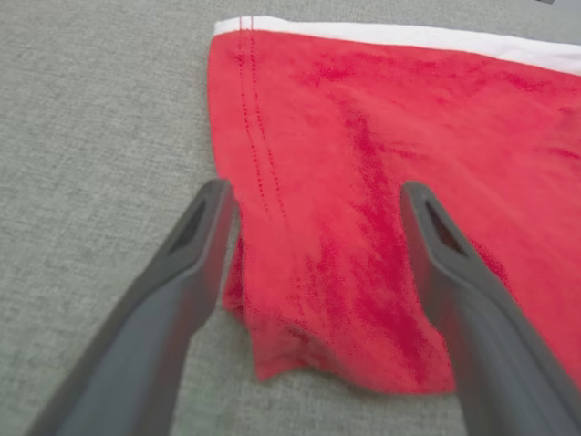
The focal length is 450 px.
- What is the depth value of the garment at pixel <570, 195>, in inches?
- 6.3 inches
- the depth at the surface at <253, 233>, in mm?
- 141 millimetres
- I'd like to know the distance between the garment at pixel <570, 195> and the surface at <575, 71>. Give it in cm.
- 8.5 centimetres
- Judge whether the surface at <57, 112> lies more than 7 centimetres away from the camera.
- Yep
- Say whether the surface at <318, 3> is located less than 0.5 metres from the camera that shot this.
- Yep
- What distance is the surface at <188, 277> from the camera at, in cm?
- 8.0 centimetres
